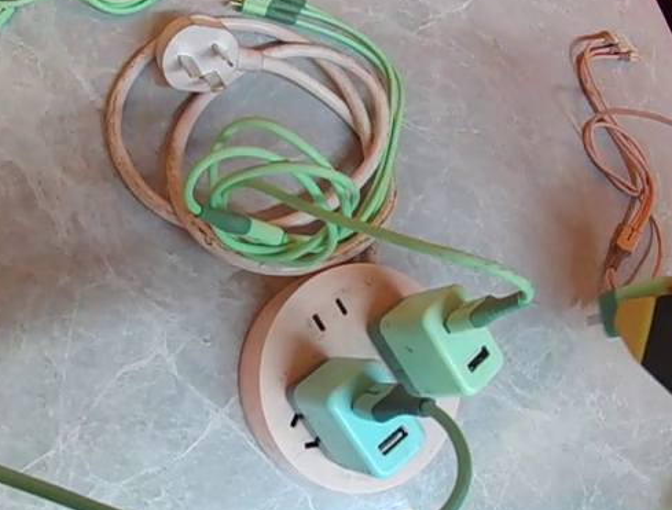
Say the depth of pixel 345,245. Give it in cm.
28 cm or so.
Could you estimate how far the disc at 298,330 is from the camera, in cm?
Its depth is about 25 cm.
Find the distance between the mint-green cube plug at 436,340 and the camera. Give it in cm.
Its depth is about 21 cm.
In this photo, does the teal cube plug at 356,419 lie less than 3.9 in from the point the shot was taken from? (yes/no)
No
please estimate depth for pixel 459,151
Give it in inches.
Its depth is about 13 in.
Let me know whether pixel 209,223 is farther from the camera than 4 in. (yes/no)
Yes
